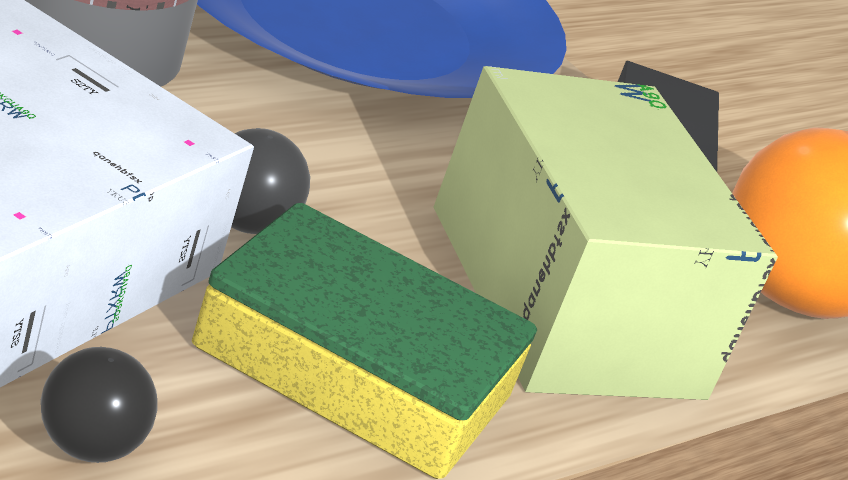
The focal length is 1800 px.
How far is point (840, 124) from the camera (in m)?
0.93
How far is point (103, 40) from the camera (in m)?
0.72
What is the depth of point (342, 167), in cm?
74.3
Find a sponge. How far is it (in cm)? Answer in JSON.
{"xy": [364, 337], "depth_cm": 59.2}
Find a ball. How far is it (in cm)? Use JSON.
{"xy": [99, 404], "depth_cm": 53.1}
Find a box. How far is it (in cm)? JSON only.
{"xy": [601, 235], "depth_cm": 61.8}
